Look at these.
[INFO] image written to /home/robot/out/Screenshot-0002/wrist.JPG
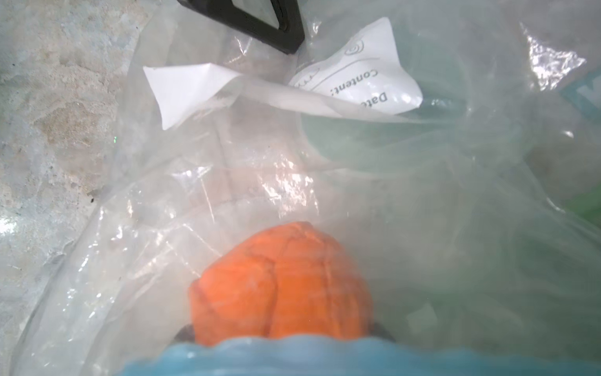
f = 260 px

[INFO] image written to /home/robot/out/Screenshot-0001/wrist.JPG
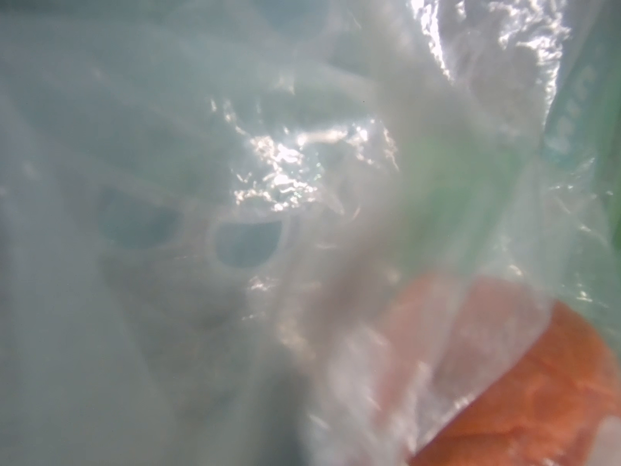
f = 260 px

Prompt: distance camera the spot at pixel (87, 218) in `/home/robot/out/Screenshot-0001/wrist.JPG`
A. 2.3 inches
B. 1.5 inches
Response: A

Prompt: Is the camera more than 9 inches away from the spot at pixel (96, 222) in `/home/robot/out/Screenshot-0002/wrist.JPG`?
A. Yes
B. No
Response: B

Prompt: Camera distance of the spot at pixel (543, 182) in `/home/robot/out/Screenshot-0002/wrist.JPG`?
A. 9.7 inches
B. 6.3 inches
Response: B

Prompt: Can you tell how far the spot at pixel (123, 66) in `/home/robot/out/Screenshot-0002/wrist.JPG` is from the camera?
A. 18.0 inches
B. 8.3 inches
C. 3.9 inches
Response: B

